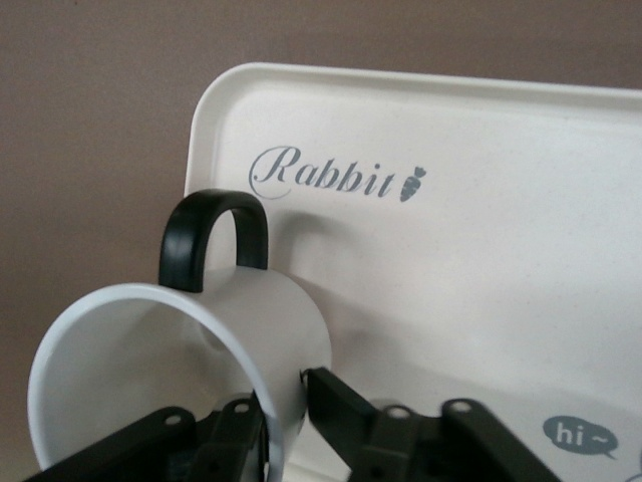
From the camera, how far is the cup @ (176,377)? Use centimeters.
18

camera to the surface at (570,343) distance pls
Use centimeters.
16

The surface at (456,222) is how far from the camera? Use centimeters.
17

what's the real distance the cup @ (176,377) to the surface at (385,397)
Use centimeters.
10

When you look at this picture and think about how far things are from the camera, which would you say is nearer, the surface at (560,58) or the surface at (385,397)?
surface at (560,58)

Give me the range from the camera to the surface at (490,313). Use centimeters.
17

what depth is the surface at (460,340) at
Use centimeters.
18

